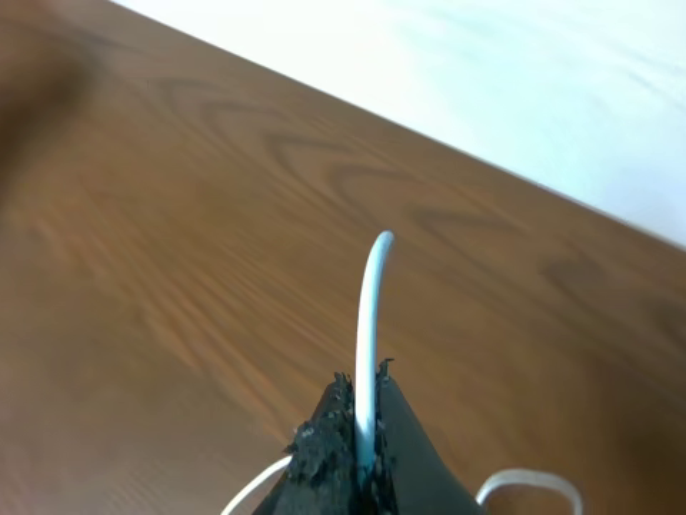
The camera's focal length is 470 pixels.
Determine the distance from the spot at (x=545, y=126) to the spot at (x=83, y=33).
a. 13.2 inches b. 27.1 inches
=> b. 27.1 inches
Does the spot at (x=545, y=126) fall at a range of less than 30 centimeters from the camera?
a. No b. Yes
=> a. No
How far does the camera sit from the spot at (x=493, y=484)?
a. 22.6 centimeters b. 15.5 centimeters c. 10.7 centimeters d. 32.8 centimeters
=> d. 32.8 centimeters
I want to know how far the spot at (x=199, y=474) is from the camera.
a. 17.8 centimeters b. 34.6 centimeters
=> b. 34.6 centimeters
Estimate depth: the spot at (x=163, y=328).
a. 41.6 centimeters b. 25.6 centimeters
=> a. 41.6 centimeters
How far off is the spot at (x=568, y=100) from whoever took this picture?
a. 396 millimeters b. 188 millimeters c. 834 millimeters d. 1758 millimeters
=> a. 396 millimeters
